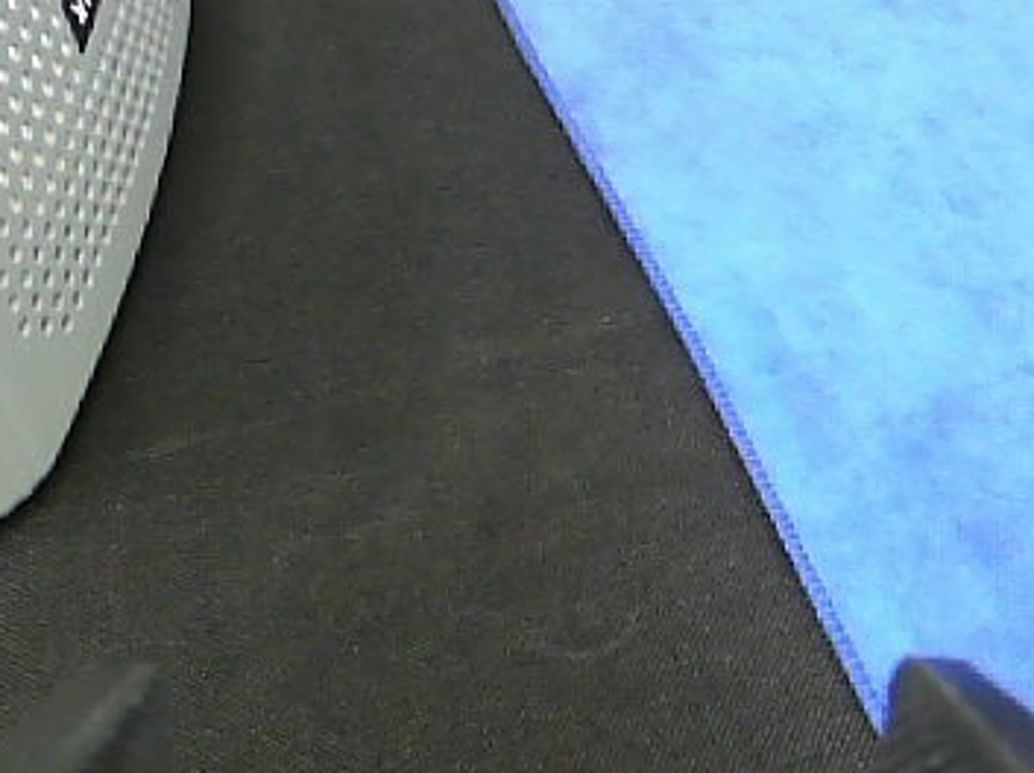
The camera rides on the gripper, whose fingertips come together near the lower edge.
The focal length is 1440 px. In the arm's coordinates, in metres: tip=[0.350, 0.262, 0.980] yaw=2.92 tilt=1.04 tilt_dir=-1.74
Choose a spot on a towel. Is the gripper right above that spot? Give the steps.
Towel: pixel (994, 218)
Spot straight below the gripper: below the picture
Error right in the picture ≈ 0.152 m
Error up in the picture ≈ 0.314 m
Picture right, in the arm's axes = (cos(yaw), sin(yaw)) = (cos(2.92), sin(2.92)) = (-0.976, 0.220)
Picture up, in the arm's axes = (-sin(yaw), cos(yaw)) = (-0.220, -0.976)
Move = error right × picture right + error up × picture up = 0.152 × (-0.976, 0.220) + 0.314 × (-0.220, -0.976) = (-0.217, -0.273) m
Goal = tip + move = (0.350, 0.262) + (-0.217, -0.273) = (0.133, -0.011) m
Length of the move = √((-0.217)² + (-0.273)²) = 0.349 m
Lined up (within 0.02 m)? 0.349 ≥ 0.02, so no
